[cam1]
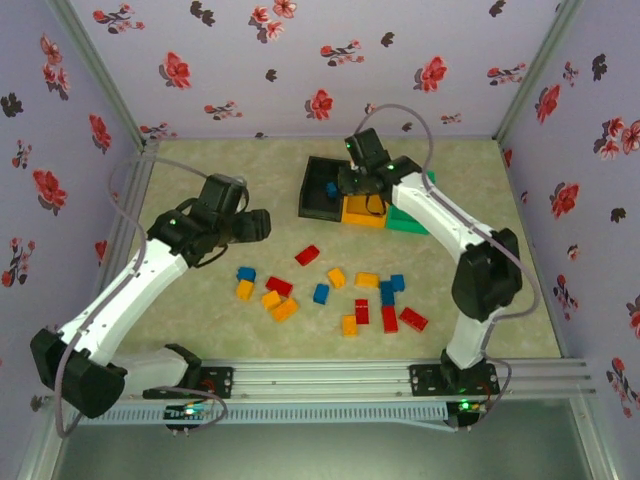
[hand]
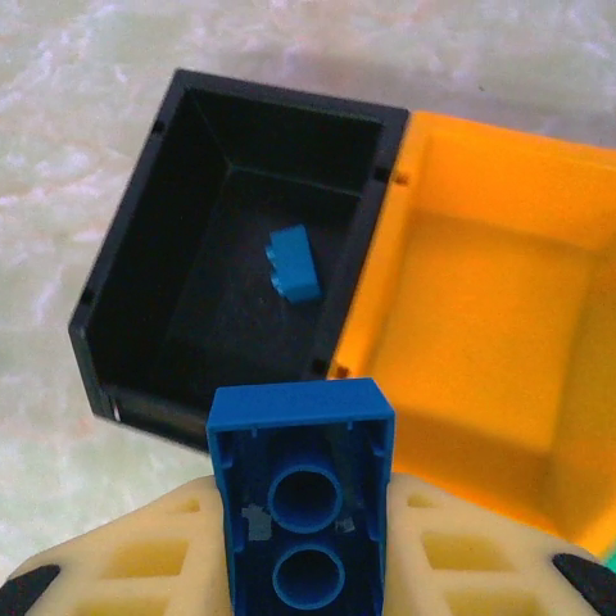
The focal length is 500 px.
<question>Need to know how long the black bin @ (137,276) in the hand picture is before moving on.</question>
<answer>Roughly 0.182 m.</answer>
